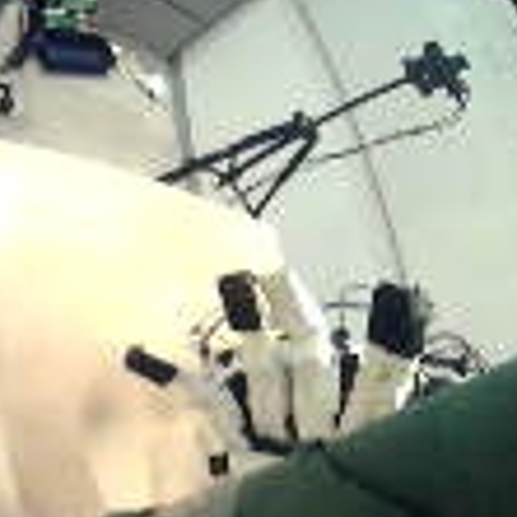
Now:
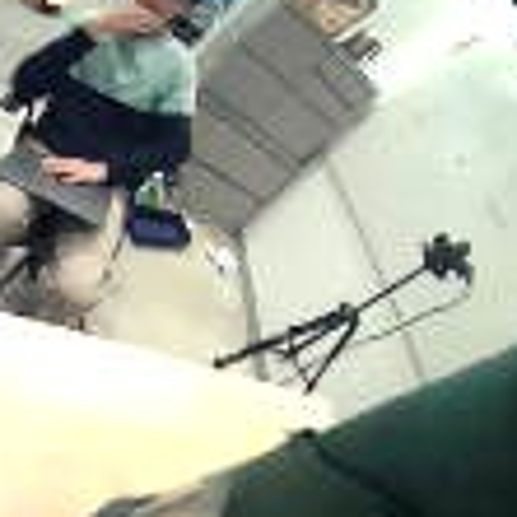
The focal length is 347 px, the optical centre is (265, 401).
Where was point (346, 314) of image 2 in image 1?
[303, 127]
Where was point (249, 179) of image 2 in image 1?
out of view
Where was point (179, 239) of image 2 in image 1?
[101, 64]
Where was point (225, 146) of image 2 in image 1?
out of view
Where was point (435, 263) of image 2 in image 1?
[420, 74]
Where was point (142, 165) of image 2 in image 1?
out of view
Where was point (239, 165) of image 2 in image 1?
out of view
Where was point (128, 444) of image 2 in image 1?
out of view
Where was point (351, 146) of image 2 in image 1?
out of view
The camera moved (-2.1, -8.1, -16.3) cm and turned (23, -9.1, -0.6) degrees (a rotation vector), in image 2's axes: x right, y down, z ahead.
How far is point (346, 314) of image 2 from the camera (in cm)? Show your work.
Same point in image 1: (303, 127)
Lens distortion: too large to triangulate
Depth ~ 101.7 cm
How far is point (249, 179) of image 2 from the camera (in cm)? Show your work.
Same point in image 1: out of view, so can't triangulate
Depth ~ 195.1 cm
